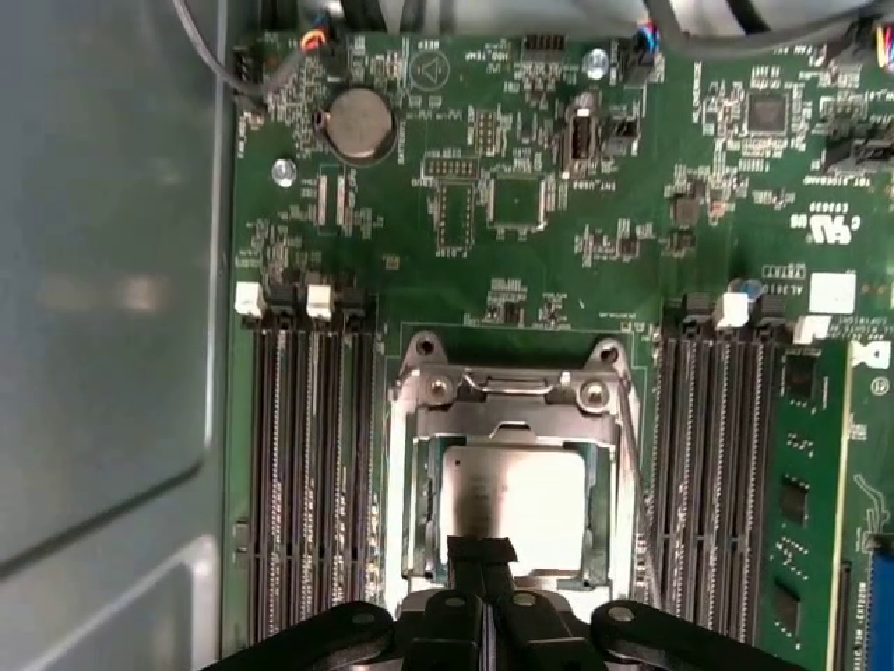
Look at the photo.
Does moving the square chip near (768, 108) to the image centre require decreasing its x-coordinate?
A) no
B) yes
B
Suppose the square chip near (768, 108) gets nudged to the right in the picture; would it end up more centred?
A) yes
B) no
B
